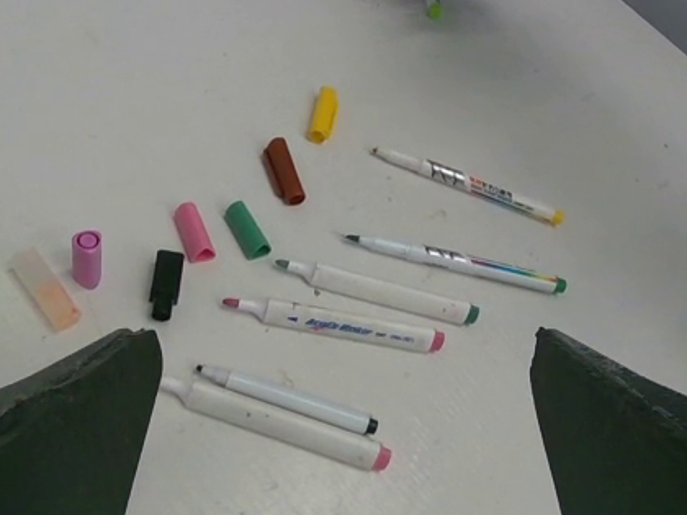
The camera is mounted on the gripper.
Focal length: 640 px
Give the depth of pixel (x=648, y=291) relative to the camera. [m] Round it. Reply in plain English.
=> Pixel (x=648, y=291) lies at roughly 0.41 meters from the camera.
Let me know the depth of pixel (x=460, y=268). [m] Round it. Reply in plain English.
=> Pixel (x=460, y=268) has a depth from the camera of 0.36 meters.
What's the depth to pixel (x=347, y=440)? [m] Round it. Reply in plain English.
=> The image puts pixel (x=347, y=440) at a depth of 0.28 meters.
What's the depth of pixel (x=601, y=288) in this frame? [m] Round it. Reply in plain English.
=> The distance between the camera and pixel (x=601, y=288) comes out to 0.40 meters.
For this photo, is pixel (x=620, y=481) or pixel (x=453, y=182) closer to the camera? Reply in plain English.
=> From the camera's viewpoint, the closer of pixel (x=620, y=481) and pixel (x=453, y=182) is pixel (x=620, y=481).
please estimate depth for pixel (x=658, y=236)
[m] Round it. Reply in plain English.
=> The distance between the camera and pixel (x=658, y=236) comes out to 0.44 meters.
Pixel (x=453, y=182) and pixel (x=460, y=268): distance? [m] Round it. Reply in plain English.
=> From pixel (x=453, y=182) to pixel (x=460, y=268) it is 0.07 meters.
